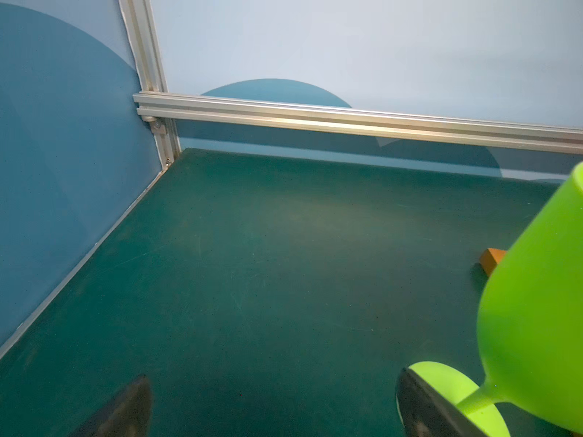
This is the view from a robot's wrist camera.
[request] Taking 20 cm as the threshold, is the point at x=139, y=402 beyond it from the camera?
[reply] no
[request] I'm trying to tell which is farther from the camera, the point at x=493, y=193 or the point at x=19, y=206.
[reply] point at x=493, y=193
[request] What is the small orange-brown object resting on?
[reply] The dark green tabletop.
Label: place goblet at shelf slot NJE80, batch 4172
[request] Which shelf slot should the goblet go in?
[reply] Slot NJE80.
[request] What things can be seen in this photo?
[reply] A bright green wine glass, a small orange-brown block, a dark green tabletop, metal rails, blue patterned panels and the dark gripper tips.
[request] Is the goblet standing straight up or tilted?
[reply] It is tilted.
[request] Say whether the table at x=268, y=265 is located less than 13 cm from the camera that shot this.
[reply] no
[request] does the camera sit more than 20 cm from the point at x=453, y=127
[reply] yes
